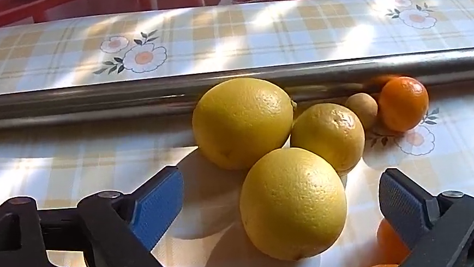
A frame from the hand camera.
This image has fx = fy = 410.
Which side of the large round yellow citrus fruit seen at (292, 199), left or right as the camera sees it, would you poke so that it slides farther from the small orange seen at (403, 100)? Answer: Right
Which of the small orange seen at (403, 100) or the large round yellow citrus fruit seen at (292, 199) leaves more empty space between itself and the bottom of the image? Answer: The small orange
If the arm must stay on the far side of the small orange seen at (403, 100) from the large round yellow citrus fruit seen at (292, 199), which side of the small orange seen at (403, 100) should it be on, right or left? Answer: Right
Pulling a blind down over this picture from the top, which disappears first: the large round yellow citrus fruit seen at (292, 199) or the small orange seen at (403, 100)? Answer: The small orange
